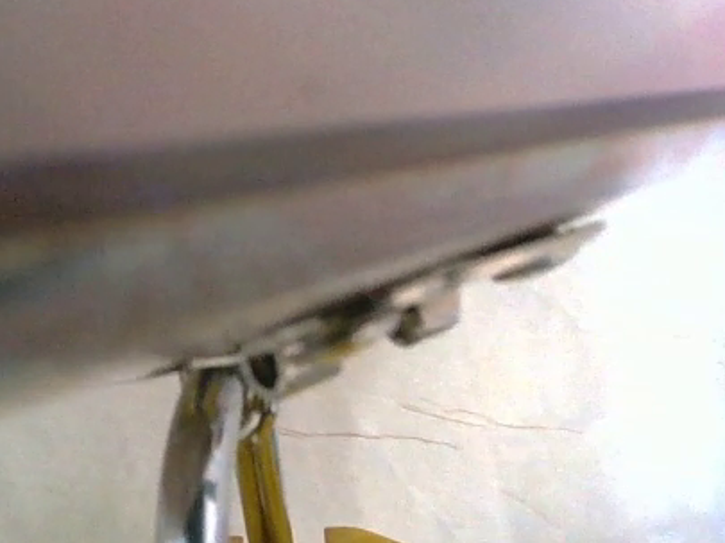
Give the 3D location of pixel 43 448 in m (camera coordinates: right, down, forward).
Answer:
(-0.046, 0.026, 0.095)

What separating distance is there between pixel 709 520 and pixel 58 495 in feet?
0.75

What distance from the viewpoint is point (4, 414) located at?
3.63 inches

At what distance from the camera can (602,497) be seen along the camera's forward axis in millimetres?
203

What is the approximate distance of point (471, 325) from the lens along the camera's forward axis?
0.566 ft

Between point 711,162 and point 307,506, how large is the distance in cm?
24.6

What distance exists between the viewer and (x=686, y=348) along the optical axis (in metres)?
0.26

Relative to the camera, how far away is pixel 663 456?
233 mm

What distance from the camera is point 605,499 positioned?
20.5 centimetres

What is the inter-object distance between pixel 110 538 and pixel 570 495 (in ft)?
0.43

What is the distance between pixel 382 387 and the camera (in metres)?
0.15

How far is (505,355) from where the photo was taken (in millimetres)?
180

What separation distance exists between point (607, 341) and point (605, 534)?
2.17 inches

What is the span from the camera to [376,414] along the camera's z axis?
0.14m

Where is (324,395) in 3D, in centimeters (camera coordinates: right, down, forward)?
(-0.7, 2.4, 13.6)

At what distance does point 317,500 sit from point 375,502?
0.61 inches

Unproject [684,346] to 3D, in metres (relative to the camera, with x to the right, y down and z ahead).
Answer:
(0.111, 0.026, 0.258)

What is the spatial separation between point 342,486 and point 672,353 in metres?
0.16
